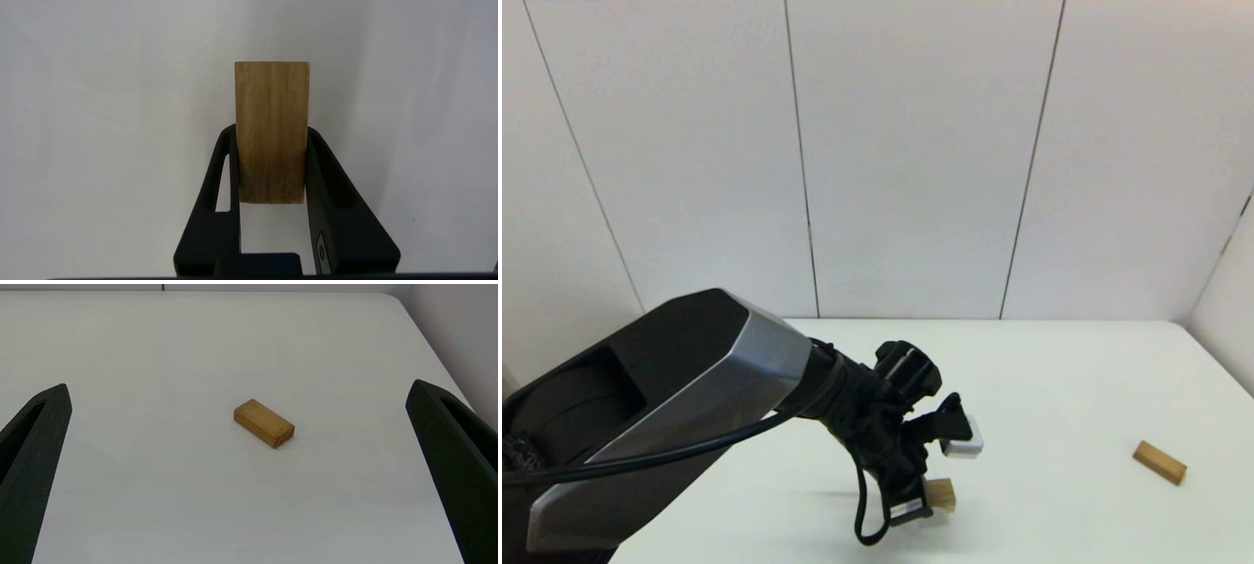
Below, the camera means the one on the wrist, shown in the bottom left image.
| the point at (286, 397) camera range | 50cm |
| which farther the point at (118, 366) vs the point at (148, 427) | the point at (118, 366) |
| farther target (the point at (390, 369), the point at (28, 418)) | the point at (390, 369) |
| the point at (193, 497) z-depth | 38cm |
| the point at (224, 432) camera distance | 44cm |
